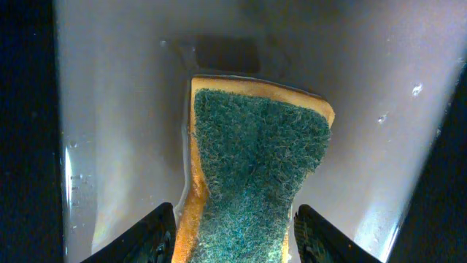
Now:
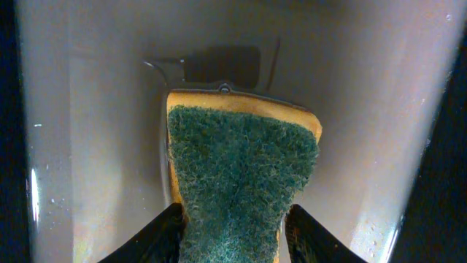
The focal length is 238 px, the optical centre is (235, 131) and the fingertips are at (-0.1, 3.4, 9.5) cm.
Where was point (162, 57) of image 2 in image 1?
[180, 43]
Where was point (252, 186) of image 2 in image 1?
[267, 166]
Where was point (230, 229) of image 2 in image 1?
[245, 206]
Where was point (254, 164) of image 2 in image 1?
[270, 146]
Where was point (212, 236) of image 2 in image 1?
[229, 211]
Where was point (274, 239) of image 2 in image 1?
[286, 215]
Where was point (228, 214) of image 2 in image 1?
[244, 192]
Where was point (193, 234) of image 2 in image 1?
[213, 207]
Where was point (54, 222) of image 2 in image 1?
[81, 197]
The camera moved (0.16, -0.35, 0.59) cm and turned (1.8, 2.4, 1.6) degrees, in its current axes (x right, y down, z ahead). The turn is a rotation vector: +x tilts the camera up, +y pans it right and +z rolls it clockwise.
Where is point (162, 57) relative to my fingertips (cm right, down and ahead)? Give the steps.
Match in image 1: (180, 43)
Lens distortion: small
With the camera's turn undone = (180, 43) rotated by (-1.8, -2.4, -1.6) degrees = (168, 52)
Disparity in x = 168 - 162 = 6 px, too small to triangulate
Estimated depth ≈ 9.3 cm
Right of the camera = (x - centre x) · depth / focal length = (162 - 235) · 9.3 / 238 = -2.9 cm
Down from the camera = (y - centre y) · depth / focal length = (57 - 131) · 9.3 / 238 = -2.9 cm
Offset = (right, down, depth) - fingertips = (-2.9, -2.9, 9.3) - (-0.1, 3.4, 9.5) = (-2.8, -6.3, -0.2) cm
Between the fingers? no
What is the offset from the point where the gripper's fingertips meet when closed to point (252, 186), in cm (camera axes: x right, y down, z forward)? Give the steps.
Match in image 1: (267, 166)
Lens distortion: small, but the shift is too small to rely on once the turn is undone
Estimated depth ≈ 7.6 cm
Right of the camera = (x - centre x) · depth / focal length = (252 - 235) · 7.6 / 238 = 0.5 cm
Down from the camera = (y - centre y) · depth / focal length = (186 - 131) · 7.6 / 238 = 1.8 cm
Offset = (right, down, depth) - fingertips = (0.5, 1.8, 7.6) - (-0.1, 3.4, 9.5) = (0.6, -1.6, -1.9) cm
Between the fingers? no
